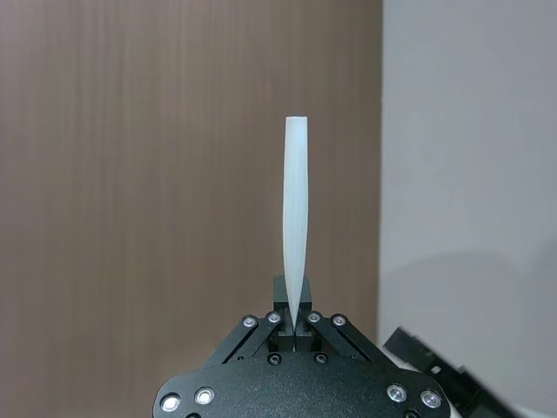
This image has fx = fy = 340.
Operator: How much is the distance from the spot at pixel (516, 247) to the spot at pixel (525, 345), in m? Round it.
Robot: Roughly 0.14 meters
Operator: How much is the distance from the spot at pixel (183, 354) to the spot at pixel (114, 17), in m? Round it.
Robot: Roughly 0.35 meters
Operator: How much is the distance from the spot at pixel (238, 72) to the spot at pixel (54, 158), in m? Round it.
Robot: Roughly 0.23 meters
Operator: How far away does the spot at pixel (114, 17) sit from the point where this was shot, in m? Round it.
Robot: Roughly 0.32 meters
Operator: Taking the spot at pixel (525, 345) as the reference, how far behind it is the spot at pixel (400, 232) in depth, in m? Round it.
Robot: Roughly 0.14 meters
